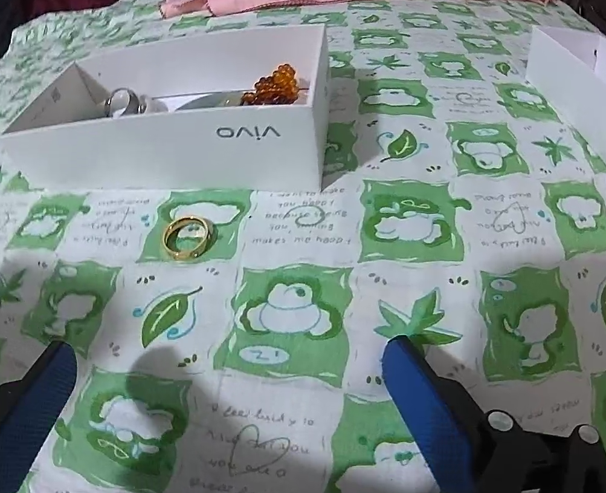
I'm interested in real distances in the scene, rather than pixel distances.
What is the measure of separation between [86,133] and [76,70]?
116 mm

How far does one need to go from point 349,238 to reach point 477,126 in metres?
0.111

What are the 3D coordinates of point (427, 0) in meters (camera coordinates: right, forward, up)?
(0.152, 0.330, 0.265)

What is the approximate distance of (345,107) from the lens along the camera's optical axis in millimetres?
207

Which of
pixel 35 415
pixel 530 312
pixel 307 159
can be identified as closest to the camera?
pixel 35 415

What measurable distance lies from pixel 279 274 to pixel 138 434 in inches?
3.07

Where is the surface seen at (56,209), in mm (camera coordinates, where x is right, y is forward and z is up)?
(-138, 175, 21)

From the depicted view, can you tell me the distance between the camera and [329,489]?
0.093 metres

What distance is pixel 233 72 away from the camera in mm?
215

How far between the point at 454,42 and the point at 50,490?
0.375m

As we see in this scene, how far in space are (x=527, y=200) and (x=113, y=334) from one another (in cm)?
19.1

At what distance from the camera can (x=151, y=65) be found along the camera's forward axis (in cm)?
21.4

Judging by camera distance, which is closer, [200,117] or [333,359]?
[333,359]

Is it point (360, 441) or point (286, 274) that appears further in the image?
point (286, 274)

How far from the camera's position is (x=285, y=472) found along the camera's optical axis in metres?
0.097

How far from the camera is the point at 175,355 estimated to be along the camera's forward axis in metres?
0.122

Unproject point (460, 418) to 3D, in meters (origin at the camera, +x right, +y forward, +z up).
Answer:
(0.038, 0.074, -0.039)

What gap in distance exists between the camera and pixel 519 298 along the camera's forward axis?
12.5 centimetres

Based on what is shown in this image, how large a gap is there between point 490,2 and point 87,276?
487 millimetres

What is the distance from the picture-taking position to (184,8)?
0.350 metres

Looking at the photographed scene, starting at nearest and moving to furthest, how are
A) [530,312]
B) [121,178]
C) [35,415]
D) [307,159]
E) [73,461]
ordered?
[35,415] → [73,461] → [530,312] → [307,159] → [121,178]

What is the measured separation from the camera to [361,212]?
156 mm
